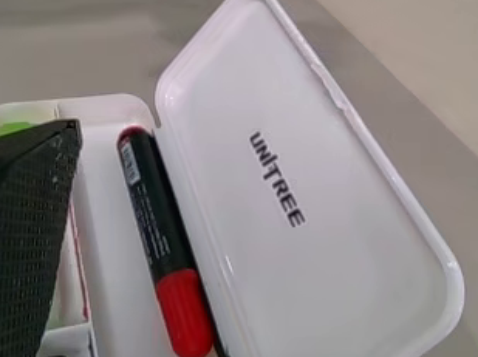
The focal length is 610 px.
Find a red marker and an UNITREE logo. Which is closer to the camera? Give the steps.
Red marker: pixel (152, 200), depth ≈ 27.5 cm
UNITREE logo: pixel (273, 176), depth ≈ 24.7 cm
Comparison: 24.7 < 27.5
Answer: UNITREE logo
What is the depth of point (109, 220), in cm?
28.5
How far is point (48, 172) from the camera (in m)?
0.088
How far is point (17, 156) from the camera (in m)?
0.078
